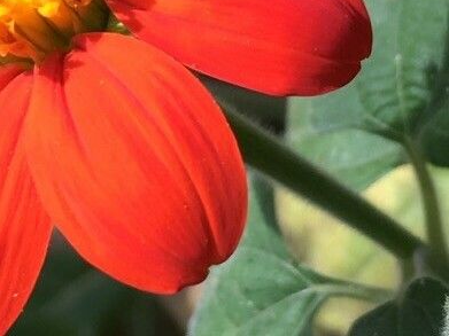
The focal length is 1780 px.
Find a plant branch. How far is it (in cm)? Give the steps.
Location: (320, 187)
Edges: (224, 111), (417, 254)
Span in the image = √((417 − 224)² + (254 − 111)²) = 240 px
True span ≈ 2.4 cm
Depth = focal length × true span / span in the image = 1780 × 2.4 / 240 = 17.8 cm
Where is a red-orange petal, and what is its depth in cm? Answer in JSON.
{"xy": [245, 12], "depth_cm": 15.8}
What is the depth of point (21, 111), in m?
0.17
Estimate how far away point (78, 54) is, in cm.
16.7
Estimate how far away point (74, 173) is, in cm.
15.6
